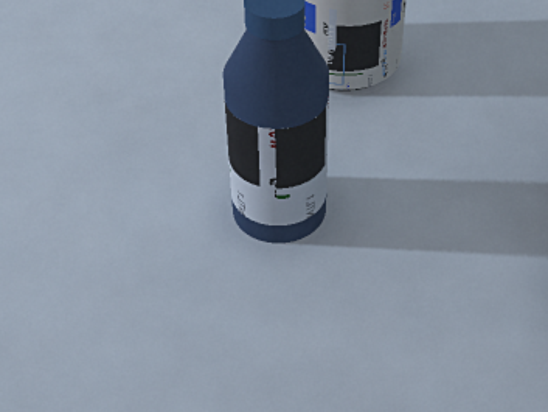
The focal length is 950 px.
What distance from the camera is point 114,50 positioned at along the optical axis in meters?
0.673

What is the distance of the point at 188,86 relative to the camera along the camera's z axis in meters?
0.644

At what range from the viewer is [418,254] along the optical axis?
53.6 cm

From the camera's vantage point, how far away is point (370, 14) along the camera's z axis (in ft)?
1.930

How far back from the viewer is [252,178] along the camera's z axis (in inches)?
20.17

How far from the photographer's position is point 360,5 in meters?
0.581

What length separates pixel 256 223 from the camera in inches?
21.15
